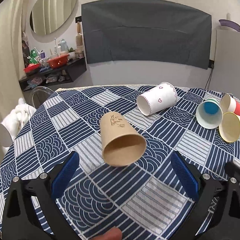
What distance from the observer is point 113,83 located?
3.363ft

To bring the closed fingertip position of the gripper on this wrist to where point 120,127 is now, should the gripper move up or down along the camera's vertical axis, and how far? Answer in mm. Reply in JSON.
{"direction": "up", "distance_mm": 24}

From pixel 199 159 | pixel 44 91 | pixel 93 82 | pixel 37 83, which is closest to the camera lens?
pixel 199 159

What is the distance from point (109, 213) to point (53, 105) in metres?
0.372

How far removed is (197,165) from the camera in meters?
0.162

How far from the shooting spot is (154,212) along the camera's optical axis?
4.54 inches

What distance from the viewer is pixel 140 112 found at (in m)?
0.291

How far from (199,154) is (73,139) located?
0.875 feet

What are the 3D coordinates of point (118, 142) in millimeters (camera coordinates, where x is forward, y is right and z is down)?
(215, -2, 42)

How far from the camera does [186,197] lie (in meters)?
0.124

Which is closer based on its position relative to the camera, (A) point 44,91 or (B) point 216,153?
(B) point 216,153

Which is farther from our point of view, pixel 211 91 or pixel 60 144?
pixel 211 91

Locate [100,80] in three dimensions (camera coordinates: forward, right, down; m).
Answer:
(1.016, -0.189, -0.374)

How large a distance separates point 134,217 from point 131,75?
1.004 metres

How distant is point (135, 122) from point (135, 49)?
2.628ft

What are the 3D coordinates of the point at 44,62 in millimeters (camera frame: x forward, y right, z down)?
(785, -702, -528)

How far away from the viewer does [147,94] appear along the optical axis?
0.834ft

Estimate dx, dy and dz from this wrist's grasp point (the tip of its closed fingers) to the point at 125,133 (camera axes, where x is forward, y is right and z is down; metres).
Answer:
(0.016, 0.002, -0.018)

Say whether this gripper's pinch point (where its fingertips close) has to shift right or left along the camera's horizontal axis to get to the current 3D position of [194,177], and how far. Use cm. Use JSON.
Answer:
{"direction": "right", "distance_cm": 4.9}

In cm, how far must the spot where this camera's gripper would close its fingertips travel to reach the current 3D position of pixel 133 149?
7.1

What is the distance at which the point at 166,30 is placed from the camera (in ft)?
2.152

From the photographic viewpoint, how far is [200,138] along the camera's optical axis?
0.688ft

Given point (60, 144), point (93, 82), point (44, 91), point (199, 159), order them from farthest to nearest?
point (93, 82) → point (44, 91) → point (60, 144) → point (199, 159)

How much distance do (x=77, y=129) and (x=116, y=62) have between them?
0.824m

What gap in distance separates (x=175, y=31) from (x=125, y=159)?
102.4cm

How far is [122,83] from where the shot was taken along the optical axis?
101.7cm

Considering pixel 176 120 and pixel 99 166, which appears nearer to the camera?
pixel 99 166
